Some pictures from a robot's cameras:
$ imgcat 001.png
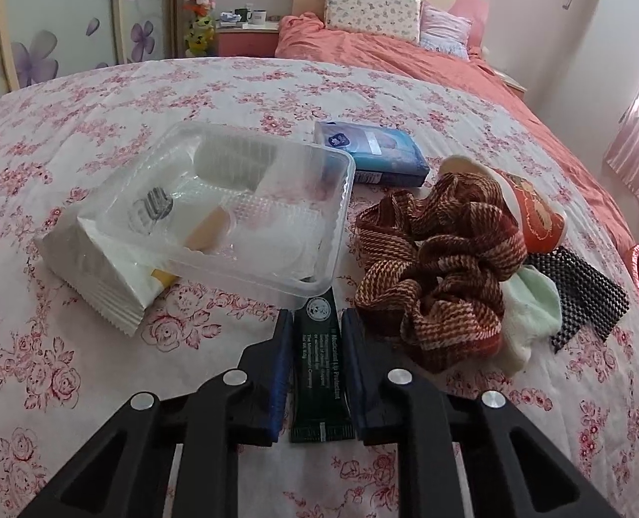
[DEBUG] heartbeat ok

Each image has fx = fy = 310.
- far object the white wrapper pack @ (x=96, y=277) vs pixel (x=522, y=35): Pixel (x=522, y=35).
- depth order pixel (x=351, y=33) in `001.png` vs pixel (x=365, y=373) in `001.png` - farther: Pixel (x=351, y=33) in `001.png`.
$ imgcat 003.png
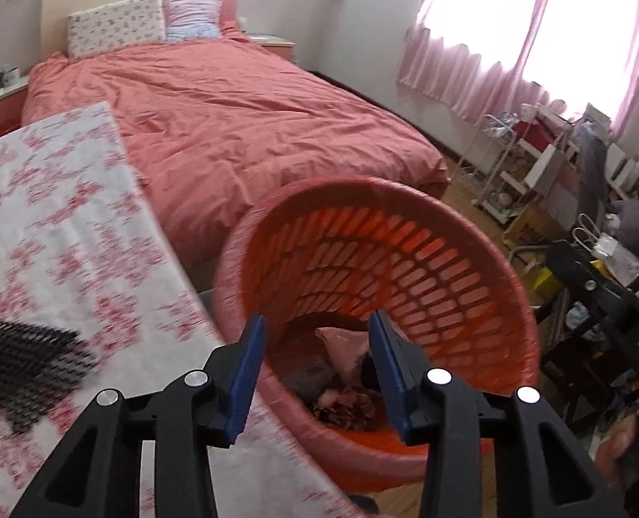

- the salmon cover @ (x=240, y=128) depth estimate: 32 inches.
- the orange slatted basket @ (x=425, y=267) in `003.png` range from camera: 14 inches.
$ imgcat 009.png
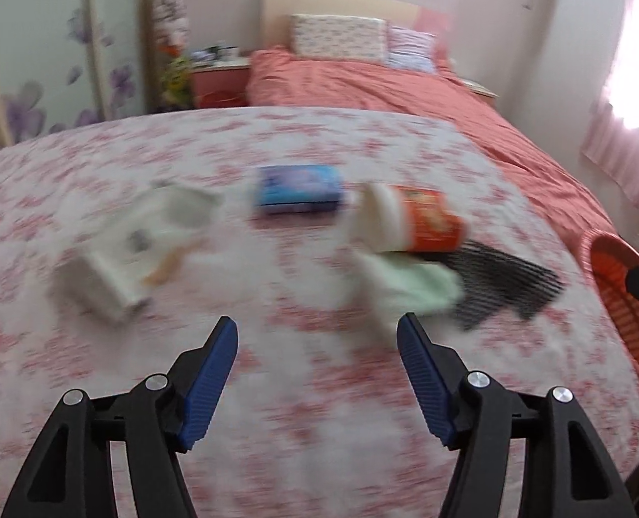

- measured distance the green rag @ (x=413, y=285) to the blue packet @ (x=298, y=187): 5 inches.
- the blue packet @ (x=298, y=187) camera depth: 10 inches.
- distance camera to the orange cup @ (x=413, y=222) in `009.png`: 8 inches.
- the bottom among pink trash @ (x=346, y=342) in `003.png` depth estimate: 17 inches.
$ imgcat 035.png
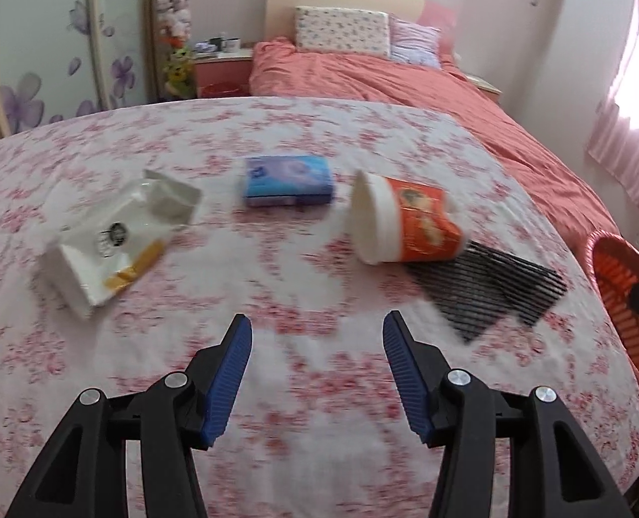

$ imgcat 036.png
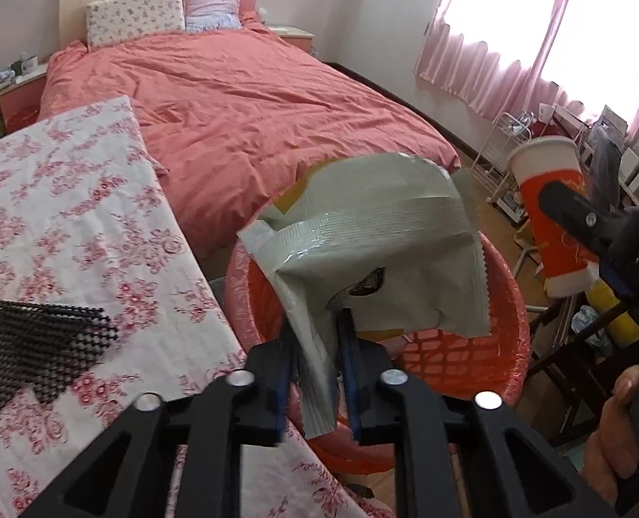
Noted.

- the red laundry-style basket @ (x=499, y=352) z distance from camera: 10 inches.
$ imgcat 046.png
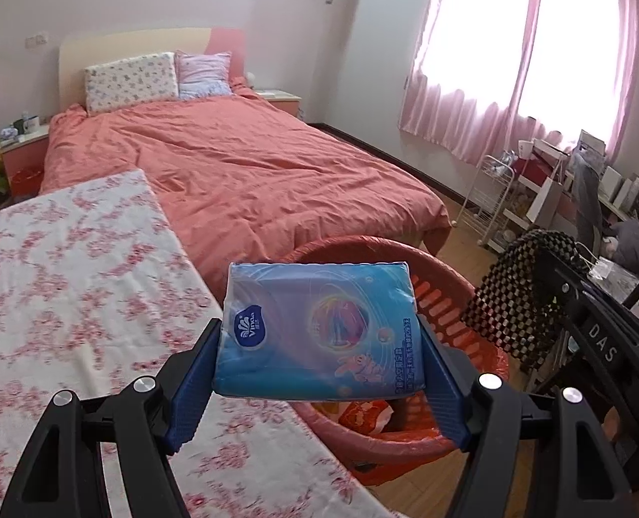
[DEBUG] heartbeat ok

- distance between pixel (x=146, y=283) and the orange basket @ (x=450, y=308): 14 inches.
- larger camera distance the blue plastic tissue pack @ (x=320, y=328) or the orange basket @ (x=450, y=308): The orange basket.
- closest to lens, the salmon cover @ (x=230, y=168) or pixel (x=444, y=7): The salmon cover @ (x=230, y=168).
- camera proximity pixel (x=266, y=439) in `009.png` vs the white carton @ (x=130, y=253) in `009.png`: Pixel (x=266, y=439) in `009.png`.
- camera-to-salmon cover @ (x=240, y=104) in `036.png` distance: 36 inches.
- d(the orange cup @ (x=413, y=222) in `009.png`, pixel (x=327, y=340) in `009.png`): 4 inches.
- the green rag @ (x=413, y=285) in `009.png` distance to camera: 7 inches.
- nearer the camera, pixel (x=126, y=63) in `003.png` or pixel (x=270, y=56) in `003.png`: Pixel (x=126, y=63) in `003.png`.
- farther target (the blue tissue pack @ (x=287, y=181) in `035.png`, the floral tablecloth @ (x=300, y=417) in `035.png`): The blue tissue pack.
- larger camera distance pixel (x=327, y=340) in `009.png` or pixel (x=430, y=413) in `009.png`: Pixel (x=327, y=340) in `009.png`.
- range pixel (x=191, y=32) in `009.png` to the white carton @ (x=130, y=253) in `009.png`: 94 inches.
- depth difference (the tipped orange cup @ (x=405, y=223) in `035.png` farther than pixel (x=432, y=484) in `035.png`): 3 inches.
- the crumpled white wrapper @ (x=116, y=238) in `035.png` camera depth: 7 inches.
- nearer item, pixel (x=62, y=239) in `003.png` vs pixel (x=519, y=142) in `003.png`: Pixel (x=62, y=239) in `003.png`.
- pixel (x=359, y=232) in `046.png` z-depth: 36 inches.
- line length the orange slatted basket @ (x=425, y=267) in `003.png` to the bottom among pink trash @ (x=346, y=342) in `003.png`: 6 inches.
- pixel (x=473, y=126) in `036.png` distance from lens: 80 inches.
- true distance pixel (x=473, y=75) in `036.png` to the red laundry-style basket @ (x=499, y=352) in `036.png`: 92 inches.
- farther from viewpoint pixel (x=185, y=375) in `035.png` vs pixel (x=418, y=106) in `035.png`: Pixel (x=418, y=106) in `035.png`.
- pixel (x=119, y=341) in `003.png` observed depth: 5 inches.
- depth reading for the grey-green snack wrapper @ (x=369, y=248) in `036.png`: 4 inches.
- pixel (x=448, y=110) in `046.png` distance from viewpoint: 83 inches.
